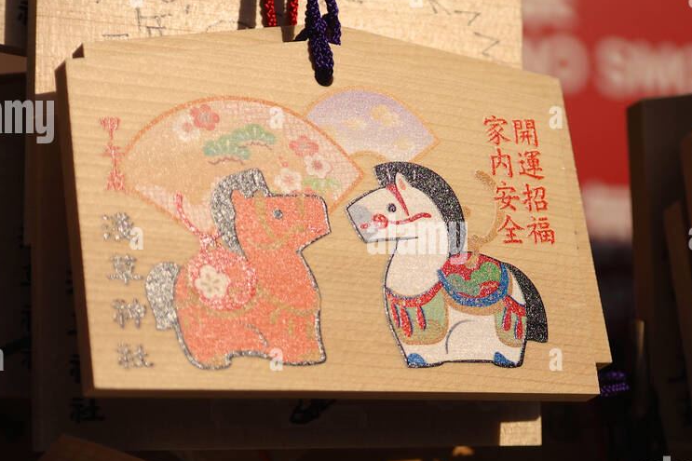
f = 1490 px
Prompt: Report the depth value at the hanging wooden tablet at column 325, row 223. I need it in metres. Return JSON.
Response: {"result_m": 0.379}

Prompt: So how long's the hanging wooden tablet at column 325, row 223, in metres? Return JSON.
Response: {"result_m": 0.134}

